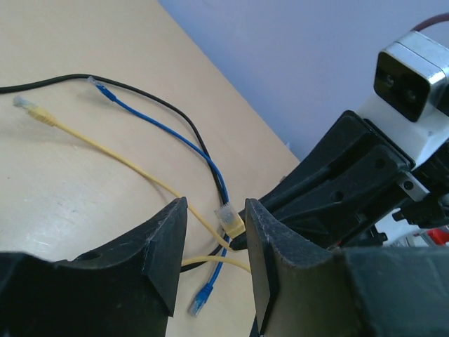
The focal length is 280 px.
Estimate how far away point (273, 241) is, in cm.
8.5
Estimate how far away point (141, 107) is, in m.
0.44
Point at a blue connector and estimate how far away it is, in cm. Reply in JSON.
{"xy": [200, 300], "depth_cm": 33.8}
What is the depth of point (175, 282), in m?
0.12
